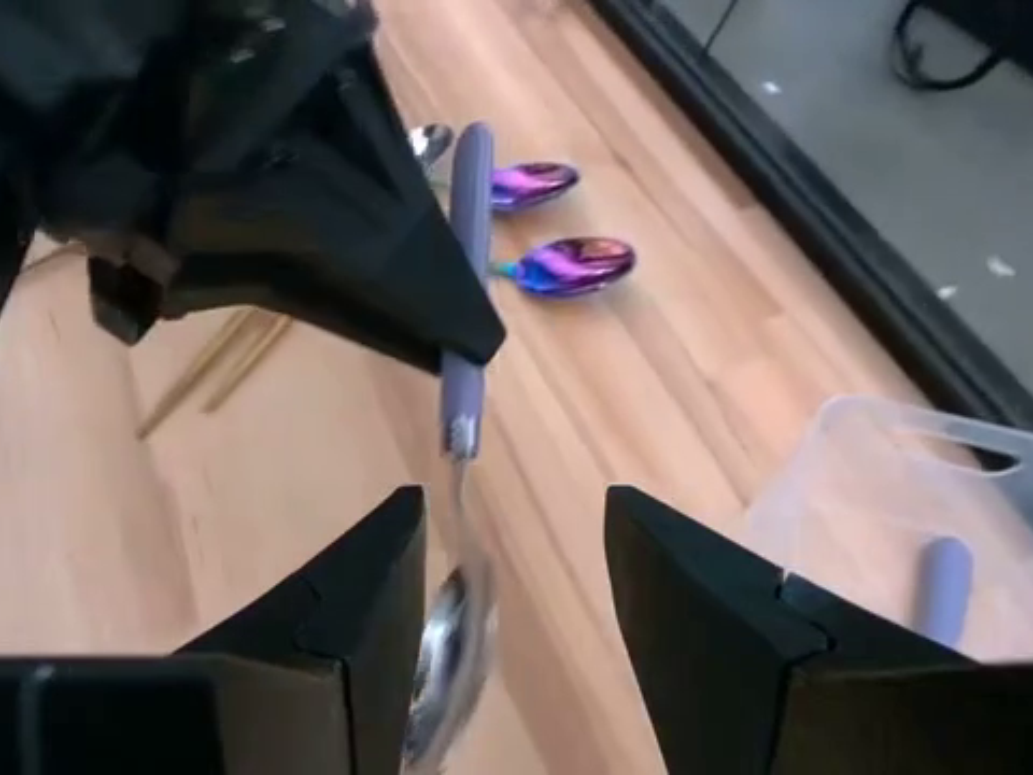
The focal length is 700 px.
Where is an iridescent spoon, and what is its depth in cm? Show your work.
Position in the image: (577, 265)
Opposite edges: (503, 277), (635, 258)
Span in the image = √((635 − 503)² + (277 − 258)²) = 133 px
True span ≈ 7.5 cm
Distance from the camera = focal length × true span / span in the image = 700 × 7.5 / 133 = 39.5 cm
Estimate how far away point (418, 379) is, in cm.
37.0
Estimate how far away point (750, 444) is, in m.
0.366
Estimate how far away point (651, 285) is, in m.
0.414
